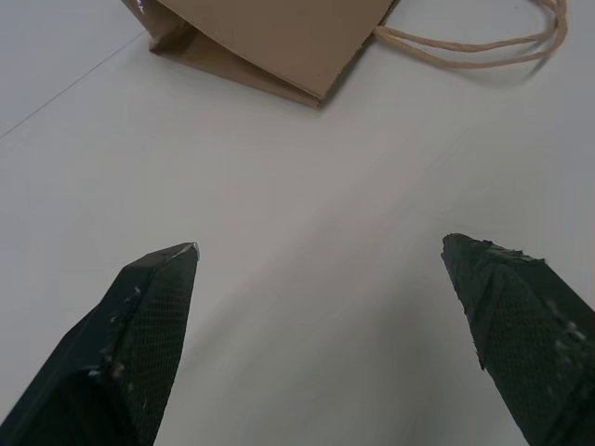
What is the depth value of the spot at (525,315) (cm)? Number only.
6.8
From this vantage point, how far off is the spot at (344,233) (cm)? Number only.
17.6
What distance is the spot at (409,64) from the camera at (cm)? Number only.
21.8
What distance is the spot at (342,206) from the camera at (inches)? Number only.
7.2
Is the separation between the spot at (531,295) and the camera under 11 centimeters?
Yes
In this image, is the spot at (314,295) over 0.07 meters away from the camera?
Yes
